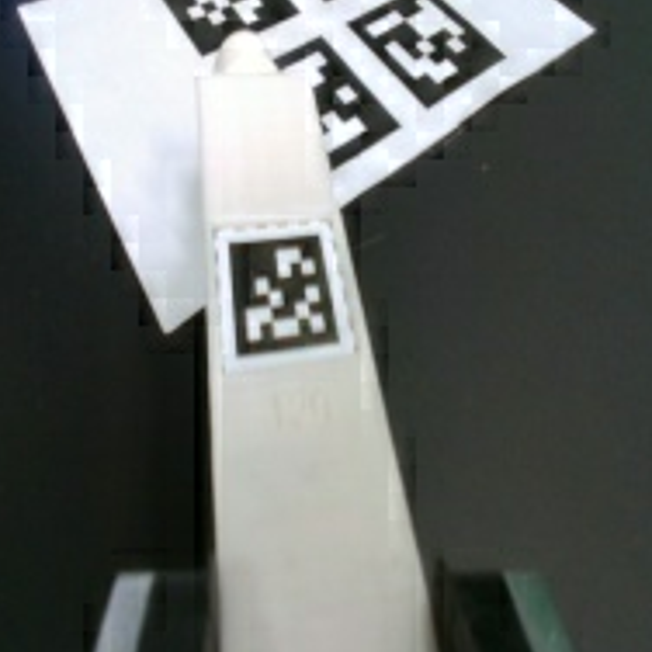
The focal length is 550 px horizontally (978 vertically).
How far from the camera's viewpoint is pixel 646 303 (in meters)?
0.166

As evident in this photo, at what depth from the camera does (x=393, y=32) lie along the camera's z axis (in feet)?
0.767

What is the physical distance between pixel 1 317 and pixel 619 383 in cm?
16.5

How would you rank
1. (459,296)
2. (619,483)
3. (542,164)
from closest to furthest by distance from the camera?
(619,483) → (459,296) → (542,164)

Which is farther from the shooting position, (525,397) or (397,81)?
(397,81)

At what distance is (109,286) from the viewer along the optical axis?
15.1cm

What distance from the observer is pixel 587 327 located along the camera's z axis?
0.521 feet

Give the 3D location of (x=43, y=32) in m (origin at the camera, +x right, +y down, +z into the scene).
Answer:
(-0.110, -0.064, 0.212)

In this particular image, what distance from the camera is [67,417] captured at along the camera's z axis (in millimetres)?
130

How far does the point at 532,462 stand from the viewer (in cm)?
13.5

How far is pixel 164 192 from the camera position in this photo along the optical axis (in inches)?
6.78

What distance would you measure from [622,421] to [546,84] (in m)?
0.105

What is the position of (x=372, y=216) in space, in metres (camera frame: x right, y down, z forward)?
(0.015, -0.020, 0.175)

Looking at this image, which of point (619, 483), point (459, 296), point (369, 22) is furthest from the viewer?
point (369, 22)

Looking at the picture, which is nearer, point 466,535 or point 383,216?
point 466,535

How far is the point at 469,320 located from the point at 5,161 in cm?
14.7

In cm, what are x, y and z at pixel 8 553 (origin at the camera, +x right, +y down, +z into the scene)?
(-6.6, 2.7, 11.3)

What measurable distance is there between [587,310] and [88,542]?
0.452 feet

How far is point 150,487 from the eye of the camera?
0.123 m

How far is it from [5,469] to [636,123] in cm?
22.1

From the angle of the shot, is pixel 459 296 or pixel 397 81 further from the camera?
pixel 397 81

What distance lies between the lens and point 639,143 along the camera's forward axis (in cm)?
20.7

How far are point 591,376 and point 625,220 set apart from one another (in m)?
0.051
